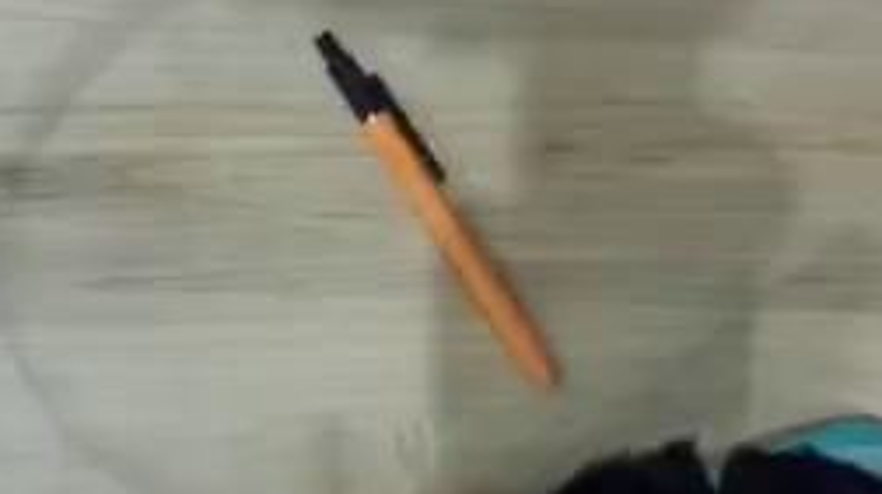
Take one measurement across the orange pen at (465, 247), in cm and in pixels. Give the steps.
True size ≈ 14.8 cm
Opposite edges: (323, 33), (556, 383)
Size in pixels = sqrt((556 - 323)^2 + (383 - 33)^2) = 420 px
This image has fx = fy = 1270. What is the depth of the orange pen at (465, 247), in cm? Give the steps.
Depth = focal length * true size / size in pixels = 1270 * 14.8 / 420 = 44.8 cm
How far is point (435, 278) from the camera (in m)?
0.458
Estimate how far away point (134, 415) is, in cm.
46.4
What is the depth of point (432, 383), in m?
0.464
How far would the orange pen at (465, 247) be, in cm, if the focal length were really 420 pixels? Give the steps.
Depth = focal length * true size / size in pixels = 420 * 14.8 / 420 = 14.8 cm
